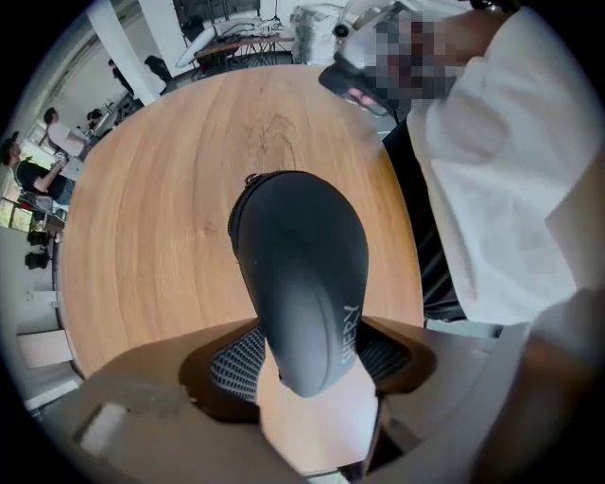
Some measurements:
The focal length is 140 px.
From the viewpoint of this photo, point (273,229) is 62 mm away.
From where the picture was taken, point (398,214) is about 175 mm away.
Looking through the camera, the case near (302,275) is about 61 mm away.
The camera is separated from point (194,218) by 143 mm.
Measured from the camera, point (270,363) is 138 mm away.
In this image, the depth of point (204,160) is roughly 156 mm.
